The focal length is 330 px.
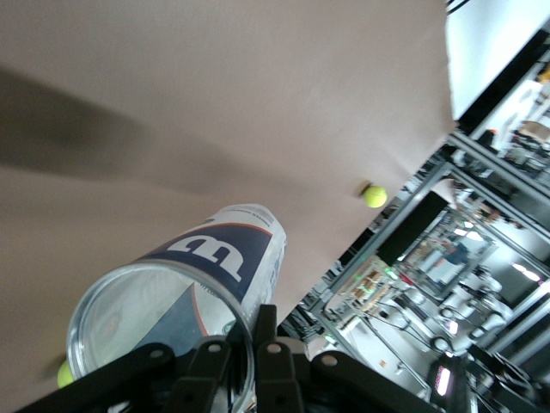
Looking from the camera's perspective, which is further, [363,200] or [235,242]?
[363,200]

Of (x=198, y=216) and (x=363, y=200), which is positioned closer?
(x=198, y=216)

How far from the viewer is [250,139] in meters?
0.48

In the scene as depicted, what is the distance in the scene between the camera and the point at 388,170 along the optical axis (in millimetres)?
1043

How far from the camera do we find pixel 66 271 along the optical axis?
1.352ft

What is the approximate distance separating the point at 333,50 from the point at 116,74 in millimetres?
302

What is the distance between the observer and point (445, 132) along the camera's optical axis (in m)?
1.20

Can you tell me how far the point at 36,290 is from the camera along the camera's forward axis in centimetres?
40.0

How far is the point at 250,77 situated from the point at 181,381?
1.222 feet

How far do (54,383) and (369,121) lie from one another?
767mm

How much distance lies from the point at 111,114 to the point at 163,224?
19.7 cm

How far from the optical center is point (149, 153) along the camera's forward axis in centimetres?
37.7

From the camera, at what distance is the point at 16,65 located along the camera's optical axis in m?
0.24

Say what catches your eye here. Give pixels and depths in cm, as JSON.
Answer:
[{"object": "can", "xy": [215, 275], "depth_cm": 14.5}]

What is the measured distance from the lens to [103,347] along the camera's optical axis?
6.48 inches

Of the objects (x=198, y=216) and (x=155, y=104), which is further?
(x=198, y=216)

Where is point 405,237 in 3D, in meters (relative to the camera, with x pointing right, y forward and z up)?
(0.720, 1.876, -0.156)

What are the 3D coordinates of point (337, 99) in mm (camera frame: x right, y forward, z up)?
(101, 562, 187)
